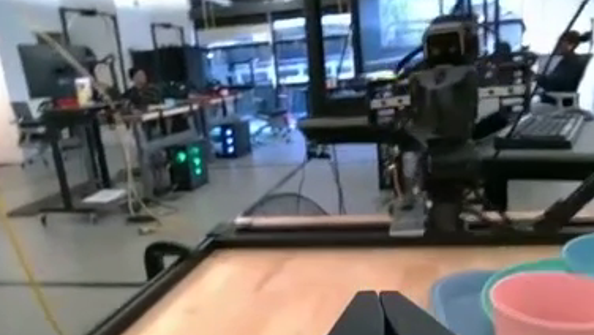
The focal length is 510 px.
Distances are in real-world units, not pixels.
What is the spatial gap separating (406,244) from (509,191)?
479 millimetres

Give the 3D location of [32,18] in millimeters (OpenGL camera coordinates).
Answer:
(-2687, 1505, -5514)

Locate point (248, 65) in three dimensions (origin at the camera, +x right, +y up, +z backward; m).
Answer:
(-0.499, 1.060, -5.561)

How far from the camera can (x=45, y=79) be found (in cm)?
454.7

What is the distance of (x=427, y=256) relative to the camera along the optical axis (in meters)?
0.698

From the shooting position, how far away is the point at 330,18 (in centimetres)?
129.6

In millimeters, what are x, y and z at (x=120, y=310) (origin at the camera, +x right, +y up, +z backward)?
(-203, -166, -589)

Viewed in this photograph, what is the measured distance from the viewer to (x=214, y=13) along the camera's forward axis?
5598 millimetres

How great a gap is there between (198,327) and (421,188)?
0.374 metres

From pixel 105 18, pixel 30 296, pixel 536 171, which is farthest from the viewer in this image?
pixel 105 18

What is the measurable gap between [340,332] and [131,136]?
16.588ft

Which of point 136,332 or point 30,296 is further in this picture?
point 30,296

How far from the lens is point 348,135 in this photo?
1.250 metres

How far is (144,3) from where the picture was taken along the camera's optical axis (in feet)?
18.552

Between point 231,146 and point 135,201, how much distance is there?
4.450 feet

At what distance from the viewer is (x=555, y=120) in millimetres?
1257

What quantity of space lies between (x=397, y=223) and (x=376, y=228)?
0.034m

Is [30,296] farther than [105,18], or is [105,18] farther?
[105,18]

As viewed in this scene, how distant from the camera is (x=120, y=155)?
5.212 metres

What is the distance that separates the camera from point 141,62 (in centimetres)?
538.3

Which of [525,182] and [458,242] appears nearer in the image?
[458,242]

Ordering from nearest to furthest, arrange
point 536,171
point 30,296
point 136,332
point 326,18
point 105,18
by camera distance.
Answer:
1. point 136,332
2. point 536,171
3. point 326,18
4. point 30,296
5. point 105,18

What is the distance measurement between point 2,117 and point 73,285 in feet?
10.319
